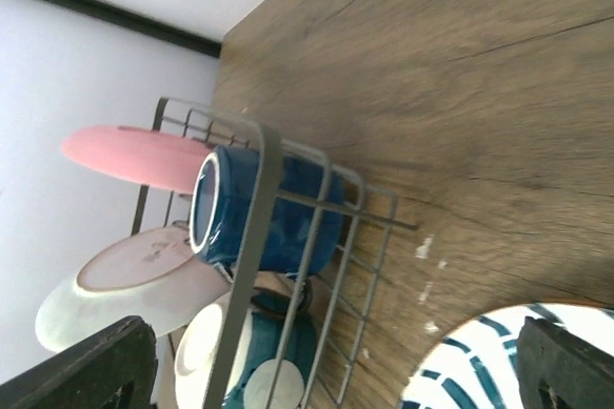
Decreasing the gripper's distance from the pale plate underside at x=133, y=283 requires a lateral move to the left.
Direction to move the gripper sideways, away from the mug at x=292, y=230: right.
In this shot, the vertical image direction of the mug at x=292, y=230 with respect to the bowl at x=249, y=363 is up.
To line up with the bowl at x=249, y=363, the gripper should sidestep left.
